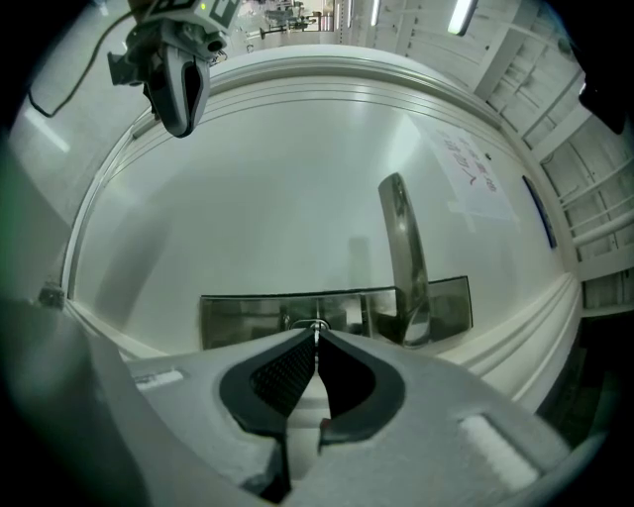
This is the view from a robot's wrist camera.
The direct distance between the surface at 312,203 and the surface at 432,258 works out to 16 centimetres.
Of the two, the surface at 206,321 and the surface at 432,258, the farther is the surface at 432,258.
From the viewpoint of this photo, the surface at 345,168 is 20 centimetres away.
The surface at 299,206 sits 18 centimetres from the camera.
